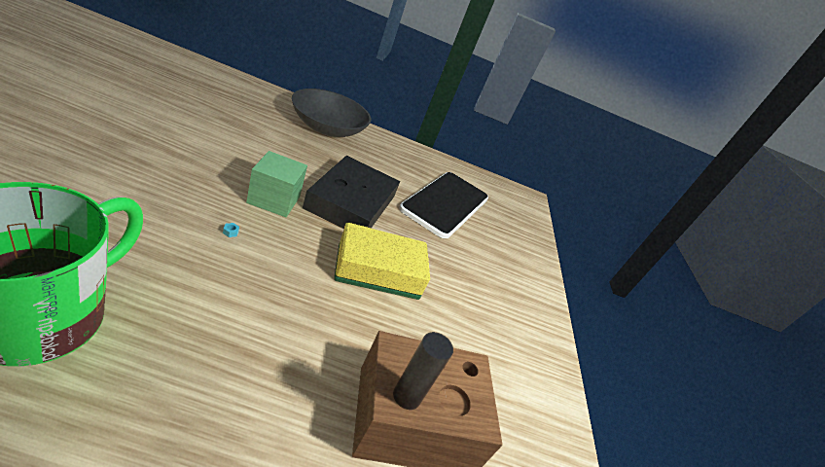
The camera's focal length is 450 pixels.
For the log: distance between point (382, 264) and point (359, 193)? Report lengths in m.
0.121 meters.
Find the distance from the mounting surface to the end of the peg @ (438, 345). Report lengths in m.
0.056 meters.
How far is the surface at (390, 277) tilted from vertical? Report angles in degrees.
0 deg.
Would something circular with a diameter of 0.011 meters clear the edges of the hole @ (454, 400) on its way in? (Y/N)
Y.
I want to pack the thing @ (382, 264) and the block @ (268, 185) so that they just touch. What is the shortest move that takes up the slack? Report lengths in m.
0.063 meters.
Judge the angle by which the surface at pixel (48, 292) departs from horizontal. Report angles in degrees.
87 deg.
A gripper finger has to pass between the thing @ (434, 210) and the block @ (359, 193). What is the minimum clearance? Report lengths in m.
0.013 meters.
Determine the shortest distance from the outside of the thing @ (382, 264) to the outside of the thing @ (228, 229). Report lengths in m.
0.097 meters.
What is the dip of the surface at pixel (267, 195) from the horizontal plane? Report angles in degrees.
90 deg.
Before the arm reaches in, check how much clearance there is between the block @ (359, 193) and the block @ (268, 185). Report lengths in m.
0.009 meters.
